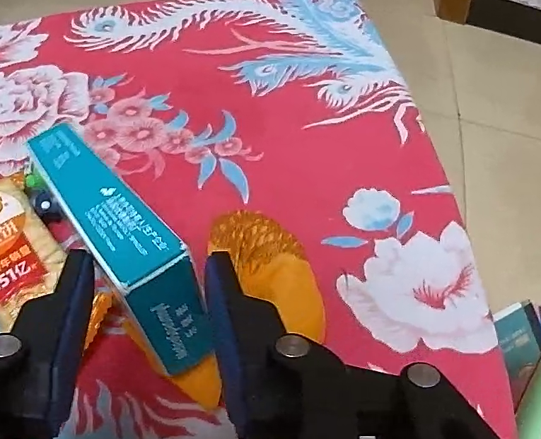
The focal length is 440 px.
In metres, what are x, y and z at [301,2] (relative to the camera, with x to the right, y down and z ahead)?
(0.029, -0.151, 0.286)

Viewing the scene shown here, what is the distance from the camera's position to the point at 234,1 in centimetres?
28.6

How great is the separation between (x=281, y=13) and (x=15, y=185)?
0.678 feet

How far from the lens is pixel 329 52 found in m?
0.252

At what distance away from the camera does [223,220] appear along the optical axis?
0.164 metres

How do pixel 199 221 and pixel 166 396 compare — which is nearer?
pixel 166 396

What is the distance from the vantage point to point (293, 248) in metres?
0.146

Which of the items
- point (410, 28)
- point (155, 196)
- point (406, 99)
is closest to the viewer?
point (155, 196)

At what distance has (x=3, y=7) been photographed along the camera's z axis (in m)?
1.325

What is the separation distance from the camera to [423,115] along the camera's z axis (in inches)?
40.11

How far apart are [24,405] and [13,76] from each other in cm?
25.2

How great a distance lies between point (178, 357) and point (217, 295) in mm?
34

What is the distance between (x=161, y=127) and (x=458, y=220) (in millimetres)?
153

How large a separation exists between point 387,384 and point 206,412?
0.079 metres

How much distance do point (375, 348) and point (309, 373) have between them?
0.280 feet

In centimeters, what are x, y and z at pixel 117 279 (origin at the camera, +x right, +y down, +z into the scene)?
(-3.6, 1.5, 10.0)

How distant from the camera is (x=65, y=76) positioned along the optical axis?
239mm

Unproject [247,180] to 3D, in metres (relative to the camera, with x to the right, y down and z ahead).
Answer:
(-0.011, -0.017, 0.197)

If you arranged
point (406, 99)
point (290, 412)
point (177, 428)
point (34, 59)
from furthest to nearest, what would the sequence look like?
1. point (34, 59)
2. point (406, 99)
3. point (177, 428)
4. point (290, 412)

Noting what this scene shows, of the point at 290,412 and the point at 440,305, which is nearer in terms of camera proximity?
the point at 290,412

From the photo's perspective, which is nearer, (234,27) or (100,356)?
(100,356)

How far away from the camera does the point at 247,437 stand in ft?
0.241

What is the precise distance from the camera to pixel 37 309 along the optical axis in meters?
0.085
